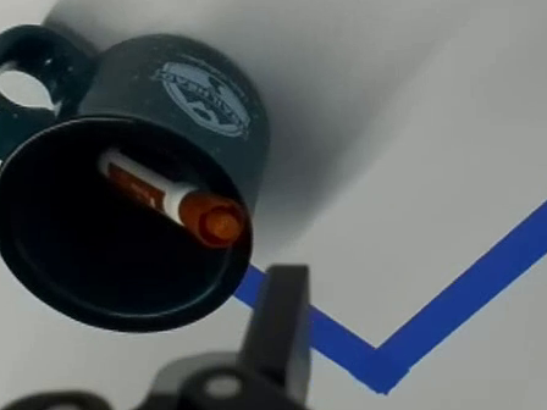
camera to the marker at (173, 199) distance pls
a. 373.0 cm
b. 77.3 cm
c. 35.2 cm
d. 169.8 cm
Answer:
c. 35.2 cm
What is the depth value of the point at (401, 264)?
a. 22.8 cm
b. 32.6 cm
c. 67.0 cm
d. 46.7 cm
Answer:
d. 46.7 cm
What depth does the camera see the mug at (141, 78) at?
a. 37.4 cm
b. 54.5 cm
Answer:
a. 37.4 cm
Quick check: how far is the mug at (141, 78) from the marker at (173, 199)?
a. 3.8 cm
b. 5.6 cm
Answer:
b. 5.6 cm
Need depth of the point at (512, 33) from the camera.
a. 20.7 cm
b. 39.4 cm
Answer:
b. 39.4 cm
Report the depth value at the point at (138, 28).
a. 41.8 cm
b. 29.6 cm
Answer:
a. 41.8 cm
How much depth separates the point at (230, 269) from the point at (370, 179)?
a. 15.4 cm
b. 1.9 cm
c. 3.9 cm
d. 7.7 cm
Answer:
d. 7.7 cm
